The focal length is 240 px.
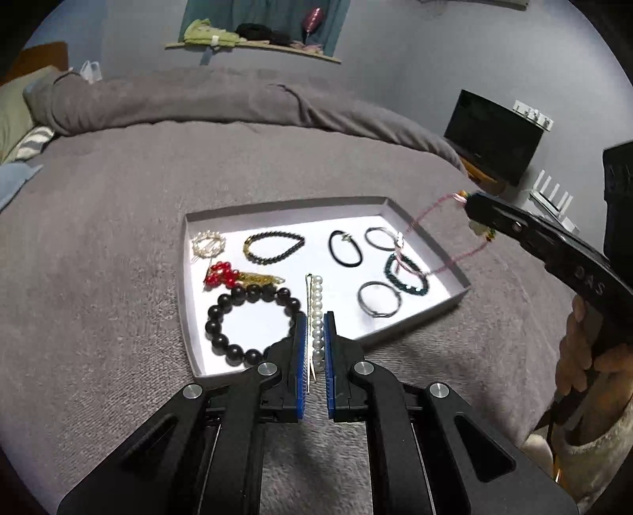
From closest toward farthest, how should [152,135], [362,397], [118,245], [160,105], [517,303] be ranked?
[362,397]
[118,245]
[517,303]
[152,135]
[160,105]

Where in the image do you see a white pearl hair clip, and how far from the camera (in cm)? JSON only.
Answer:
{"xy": [316, 305], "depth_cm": 13.4}

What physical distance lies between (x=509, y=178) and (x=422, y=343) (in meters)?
1.501

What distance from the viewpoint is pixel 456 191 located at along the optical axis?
0.600 m

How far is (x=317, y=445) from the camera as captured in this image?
0.135 m

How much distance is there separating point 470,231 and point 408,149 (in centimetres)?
51.6

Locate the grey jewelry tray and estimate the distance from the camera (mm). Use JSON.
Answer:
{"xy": [431, 246], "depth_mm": 303}

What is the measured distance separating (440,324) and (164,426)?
262 millimetres

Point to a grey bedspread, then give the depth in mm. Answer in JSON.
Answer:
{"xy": [118, 197], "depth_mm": 278}

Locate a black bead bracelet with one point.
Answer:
(249, 321)

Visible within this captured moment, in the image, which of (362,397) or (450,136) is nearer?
(362,397)

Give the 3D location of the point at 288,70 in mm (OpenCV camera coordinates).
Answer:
(-254, -1734, 1698)

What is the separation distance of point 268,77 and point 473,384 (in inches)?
51.62

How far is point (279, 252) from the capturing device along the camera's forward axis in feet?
0.904

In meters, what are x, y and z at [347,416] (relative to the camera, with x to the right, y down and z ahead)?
(0.010, 0.049, 0.066)

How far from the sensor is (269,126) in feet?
2.037

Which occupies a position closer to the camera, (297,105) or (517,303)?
(517,303)

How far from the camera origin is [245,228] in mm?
288

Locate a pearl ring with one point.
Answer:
(208,244)

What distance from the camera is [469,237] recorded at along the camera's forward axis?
40.7 centimetres

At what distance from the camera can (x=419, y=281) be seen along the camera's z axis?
11.11 inches

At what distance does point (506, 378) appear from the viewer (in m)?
0.209
